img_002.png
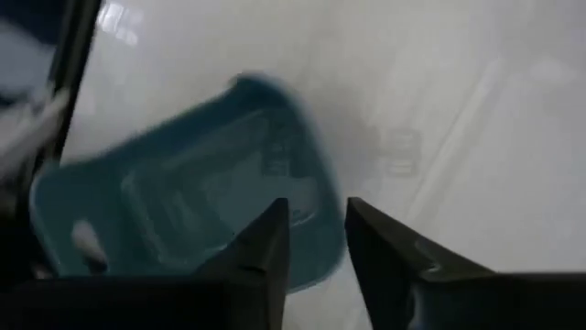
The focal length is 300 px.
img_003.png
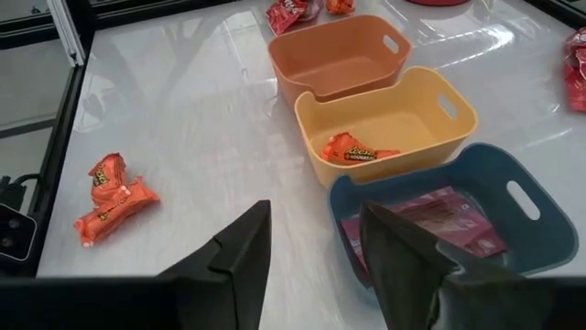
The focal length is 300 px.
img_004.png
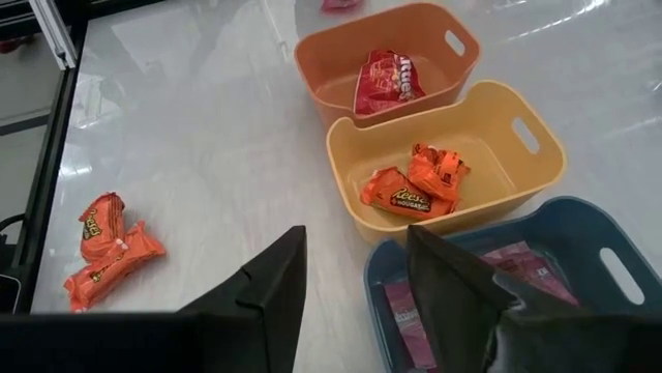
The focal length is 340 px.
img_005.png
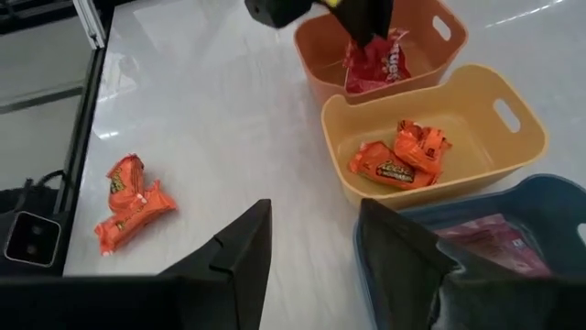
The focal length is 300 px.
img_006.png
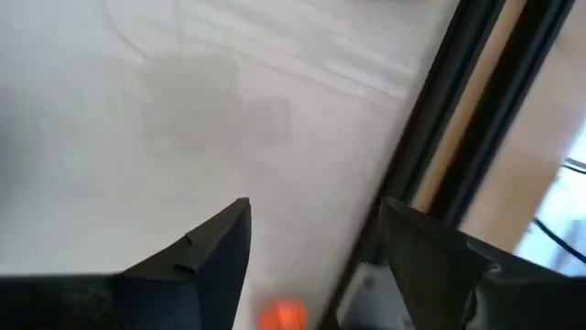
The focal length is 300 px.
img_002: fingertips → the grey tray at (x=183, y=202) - 13.4 centimetres.
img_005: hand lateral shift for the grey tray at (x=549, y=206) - Right by 17.2 centimetres.
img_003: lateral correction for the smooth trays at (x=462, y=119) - Right.
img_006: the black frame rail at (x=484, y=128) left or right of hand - Right.
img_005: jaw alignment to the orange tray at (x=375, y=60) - Right by 7.8 centimetres and up by 4.9 centimetres.
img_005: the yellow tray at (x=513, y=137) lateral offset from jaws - Right by 16.8 centimetres.
